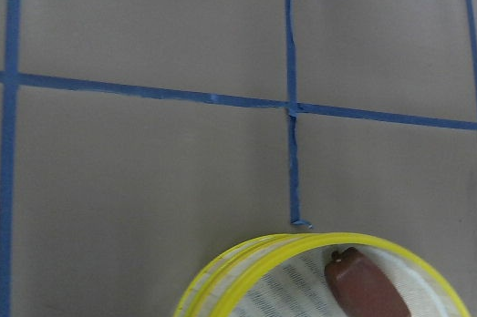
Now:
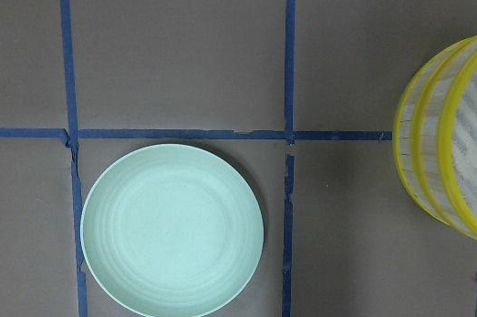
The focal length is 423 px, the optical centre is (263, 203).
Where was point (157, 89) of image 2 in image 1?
out of view
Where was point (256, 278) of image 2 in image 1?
out of view
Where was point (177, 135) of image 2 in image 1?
out of view
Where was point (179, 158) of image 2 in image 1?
out of view
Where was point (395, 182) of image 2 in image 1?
out of view
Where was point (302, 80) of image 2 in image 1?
[27, 302]
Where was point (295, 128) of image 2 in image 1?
out of view
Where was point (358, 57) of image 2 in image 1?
[112, 267]
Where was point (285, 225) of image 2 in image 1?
out of view
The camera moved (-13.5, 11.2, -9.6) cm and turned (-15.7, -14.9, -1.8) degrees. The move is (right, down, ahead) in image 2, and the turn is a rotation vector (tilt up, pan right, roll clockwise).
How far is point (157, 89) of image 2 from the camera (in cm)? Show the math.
Same point in image 1: out of view, so can't triangulate
Depth by eye ≈ 46.4 cm
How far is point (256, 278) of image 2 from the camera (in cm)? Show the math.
Same point in image 1: out of view, so can't triangulate
Depth by eye ≈ 50.4 cm
